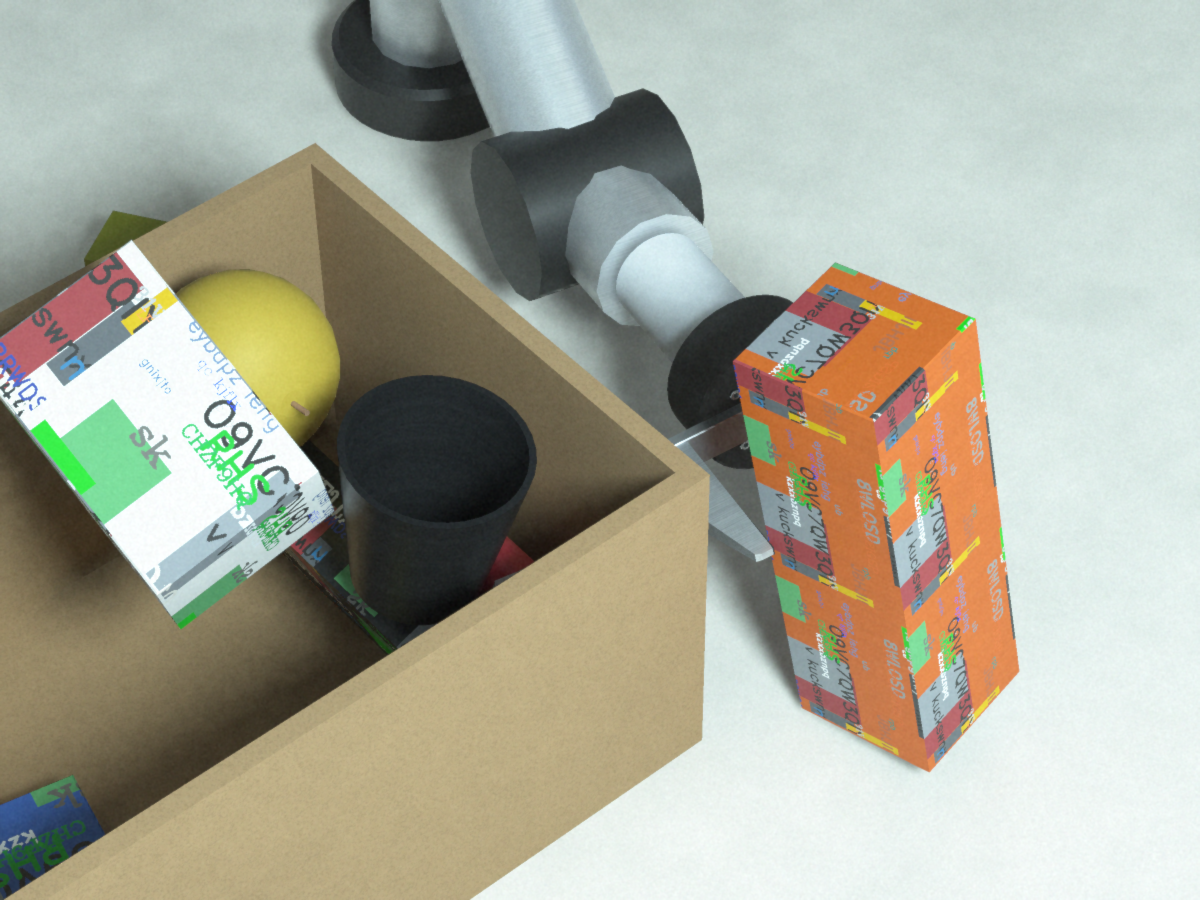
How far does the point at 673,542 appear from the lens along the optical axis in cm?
124.5

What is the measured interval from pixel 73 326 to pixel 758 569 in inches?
14.15

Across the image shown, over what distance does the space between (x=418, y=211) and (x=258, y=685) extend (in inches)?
12.42

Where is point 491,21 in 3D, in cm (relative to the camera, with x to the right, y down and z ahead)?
(-5.1, -20.1, 146.7)

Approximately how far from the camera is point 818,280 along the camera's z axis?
1248mm

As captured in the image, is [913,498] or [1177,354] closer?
[913,498]

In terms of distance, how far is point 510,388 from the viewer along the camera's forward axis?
1.315m

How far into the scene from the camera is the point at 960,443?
124.4cm

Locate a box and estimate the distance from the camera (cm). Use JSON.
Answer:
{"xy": [158, 434], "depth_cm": 120.9}

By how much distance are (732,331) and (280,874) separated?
31.4 centimetres

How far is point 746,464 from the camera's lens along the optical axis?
53.95 inches

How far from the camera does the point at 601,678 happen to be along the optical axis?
4.165 feet

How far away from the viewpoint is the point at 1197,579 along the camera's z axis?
1419 mm

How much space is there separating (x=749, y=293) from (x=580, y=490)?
0.883 ft

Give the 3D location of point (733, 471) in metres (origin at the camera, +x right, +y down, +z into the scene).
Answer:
(0.063, 0.010, 1.466)

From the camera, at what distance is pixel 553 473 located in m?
1.322

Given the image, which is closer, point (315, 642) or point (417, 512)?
point (417, 512)

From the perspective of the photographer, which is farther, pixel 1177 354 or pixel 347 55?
pixel 347 55
